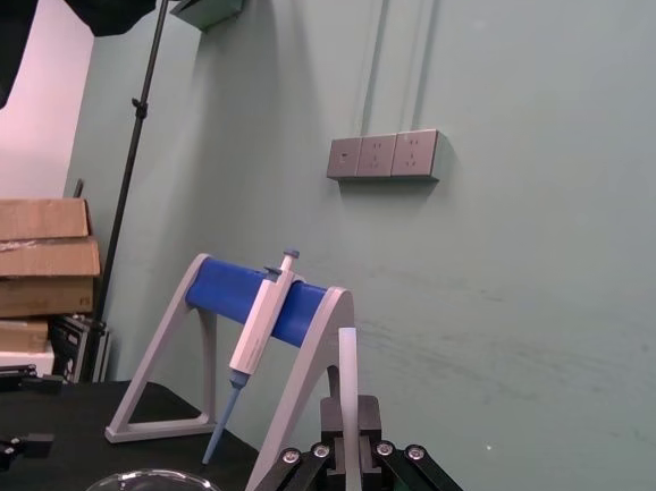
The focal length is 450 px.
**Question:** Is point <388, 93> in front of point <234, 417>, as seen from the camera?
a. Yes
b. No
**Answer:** a.

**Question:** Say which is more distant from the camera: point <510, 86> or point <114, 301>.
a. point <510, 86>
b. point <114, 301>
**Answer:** b.

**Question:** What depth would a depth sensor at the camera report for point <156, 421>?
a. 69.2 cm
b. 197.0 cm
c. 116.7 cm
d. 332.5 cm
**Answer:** a.

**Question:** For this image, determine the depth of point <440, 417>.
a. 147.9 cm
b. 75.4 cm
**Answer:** b.

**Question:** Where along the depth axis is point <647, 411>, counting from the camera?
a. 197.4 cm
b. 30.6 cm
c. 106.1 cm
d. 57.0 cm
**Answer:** d.

